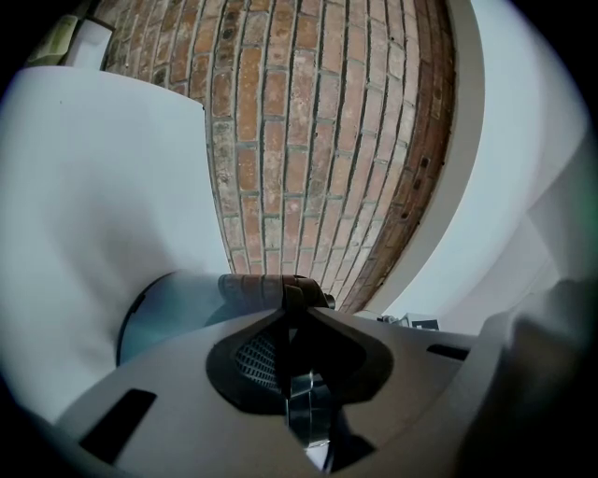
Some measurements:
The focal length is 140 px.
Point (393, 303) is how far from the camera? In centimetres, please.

I'd estimate 51.8 cm.

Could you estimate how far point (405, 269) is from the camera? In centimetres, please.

The depth is 47.3 cm.

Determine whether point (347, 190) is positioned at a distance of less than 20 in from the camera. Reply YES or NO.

YES

